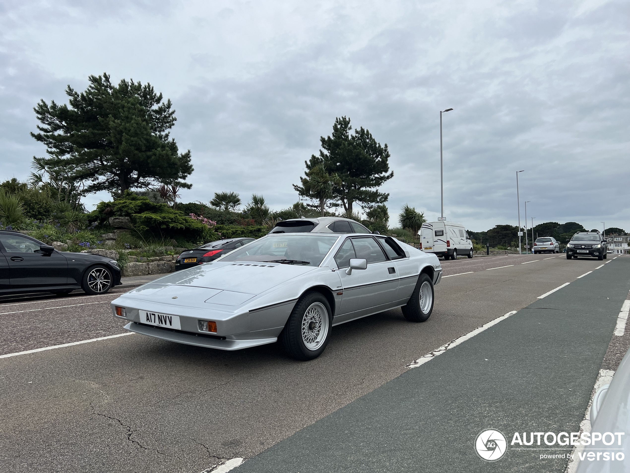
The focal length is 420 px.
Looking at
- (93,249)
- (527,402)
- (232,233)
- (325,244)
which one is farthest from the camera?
(232,233)

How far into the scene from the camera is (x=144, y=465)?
2.35 m

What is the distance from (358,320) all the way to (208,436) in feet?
12.6

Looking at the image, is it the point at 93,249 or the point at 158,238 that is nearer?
the point at 93,249

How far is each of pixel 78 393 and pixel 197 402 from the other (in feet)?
3.33

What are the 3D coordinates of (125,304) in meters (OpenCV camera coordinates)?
(-1.87, 0.67, 4.17)

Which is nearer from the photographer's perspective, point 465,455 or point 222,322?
point 465,455

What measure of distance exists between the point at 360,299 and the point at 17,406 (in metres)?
3.35

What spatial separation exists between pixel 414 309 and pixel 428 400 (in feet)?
9.42

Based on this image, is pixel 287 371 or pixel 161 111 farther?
pixel 161 111

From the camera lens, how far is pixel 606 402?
5.00 feet

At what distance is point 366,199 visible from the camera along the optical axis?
4175 cm

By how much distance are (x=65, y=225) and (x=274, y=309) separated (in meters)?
16.5

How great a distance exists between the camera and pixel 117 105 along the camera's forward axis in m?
27.2

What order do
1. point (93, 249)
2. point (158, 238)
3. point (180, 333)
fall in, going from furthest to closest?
point (158, 238), point (93, 249), point (180, 333)

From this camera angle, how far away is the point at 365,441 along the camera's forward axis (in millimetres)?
2623

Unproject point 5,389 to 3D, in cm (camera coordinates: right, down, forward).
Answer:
(-253, 125, 347)

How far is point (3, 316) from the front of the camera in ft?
21.7

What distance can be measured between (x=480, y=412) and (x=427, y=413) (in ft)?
1.27

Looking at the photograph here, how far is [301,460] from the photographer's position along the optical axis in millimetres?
2402

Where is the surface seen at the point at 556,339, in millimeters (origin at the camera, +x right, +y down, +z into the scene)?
(2942, 1252, 5164)

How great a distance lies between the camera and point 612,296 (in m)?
9.15

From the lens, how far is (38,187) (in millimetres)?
20438
